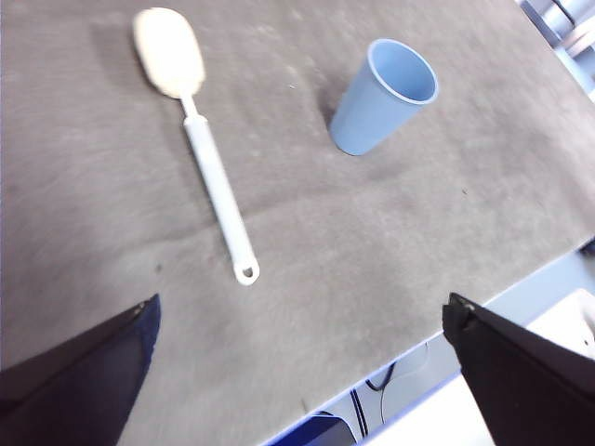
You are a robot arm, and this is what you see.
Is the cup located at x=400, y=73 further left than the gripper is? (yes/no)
No
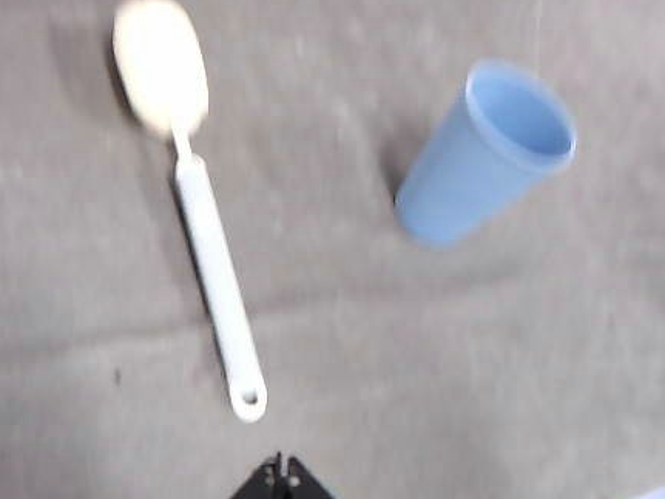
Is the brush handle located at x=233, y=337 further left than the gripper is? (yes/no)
Yes
